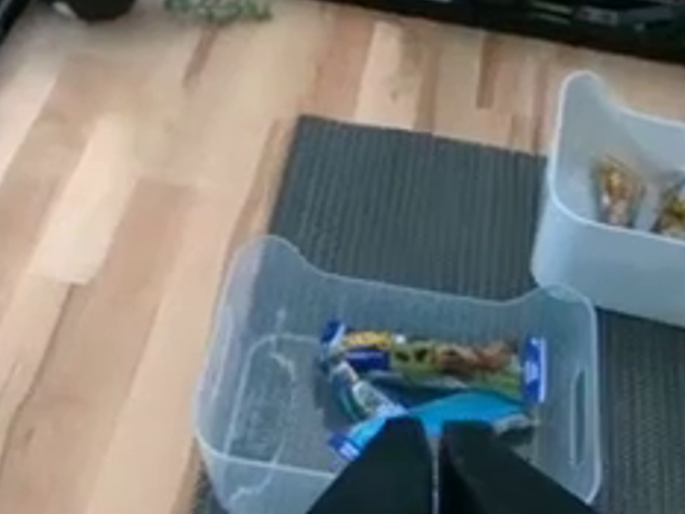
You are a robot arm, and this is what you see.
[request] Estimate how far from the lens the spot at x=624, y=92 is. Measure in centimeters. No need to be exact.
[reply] Looks like 75 centimeters.
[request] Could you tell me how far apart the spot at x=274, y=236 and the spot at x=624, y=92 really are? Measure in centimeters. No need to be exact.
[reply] The distance is about 34 centimeters.
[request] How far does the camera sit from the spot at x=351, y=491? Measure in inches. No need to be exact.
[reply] The camera is 3 inches from the spot at x=351, y=491.
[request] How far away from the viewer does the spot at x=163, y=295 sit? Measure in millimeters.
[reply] Its depth is about 590 millimeters.
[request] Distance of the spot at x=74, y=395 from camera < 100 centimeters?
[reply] Yes
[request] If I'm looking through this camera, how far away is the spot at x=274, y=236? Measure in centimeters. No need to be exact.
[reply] Its depth is about 58 centimeters.
